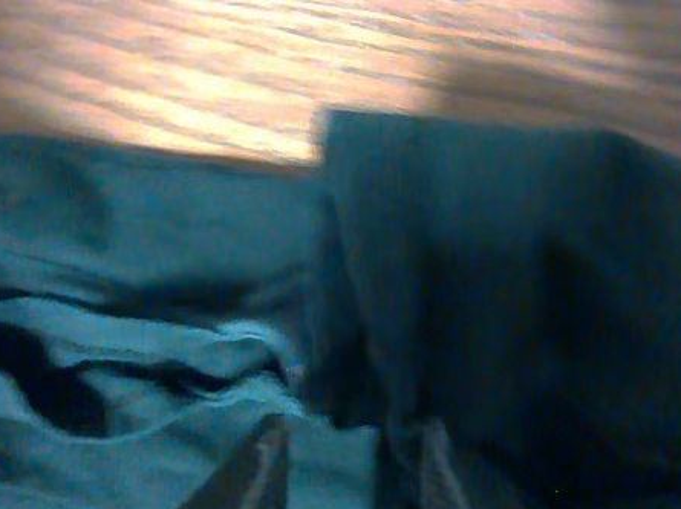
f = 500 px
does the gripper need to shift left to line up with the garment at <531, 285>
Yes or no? No
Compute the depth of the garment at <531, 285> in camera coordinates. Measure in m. 0.134 m
